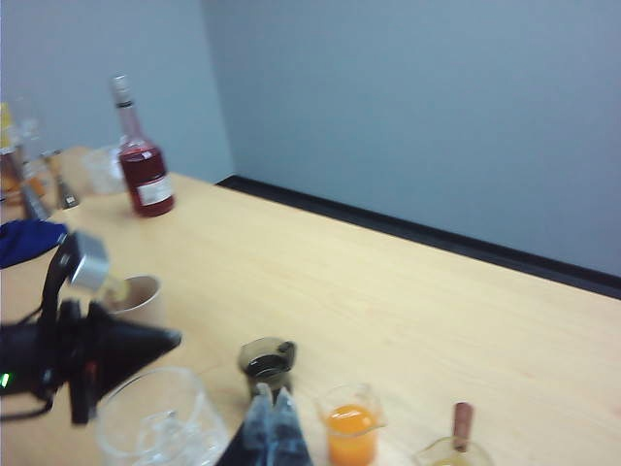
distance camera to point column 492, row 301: 624 millimetres.
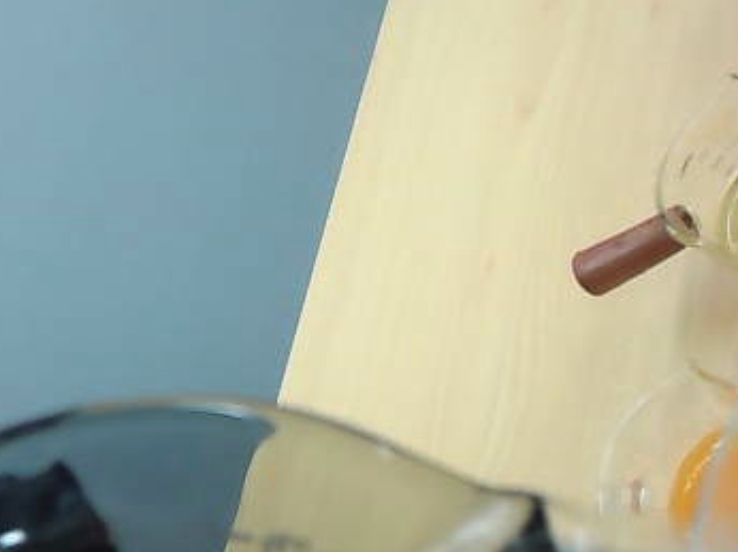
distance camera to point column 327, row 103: 1983 millimetres.
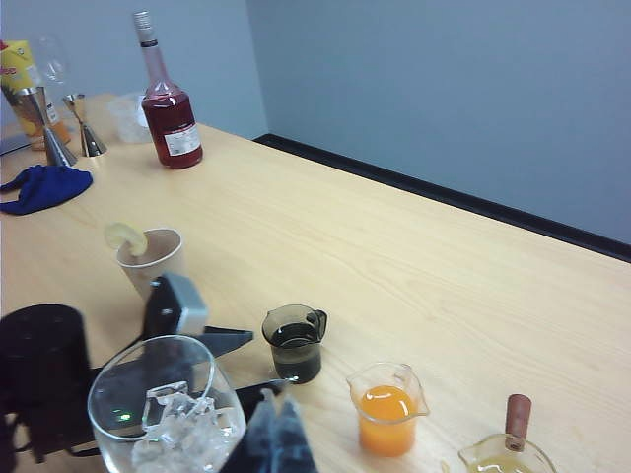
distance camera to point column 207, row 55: 2397 millimetres.
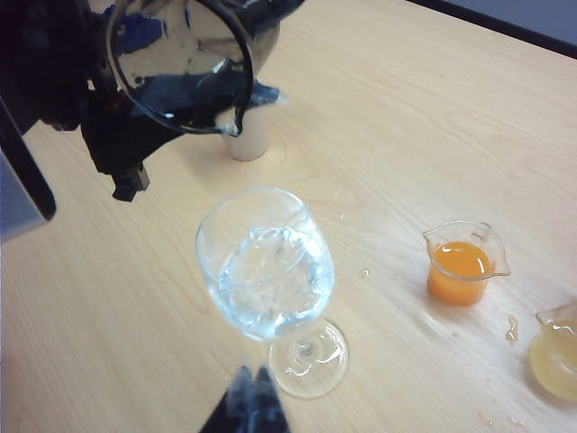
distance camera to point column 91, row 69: 187 millimetres.
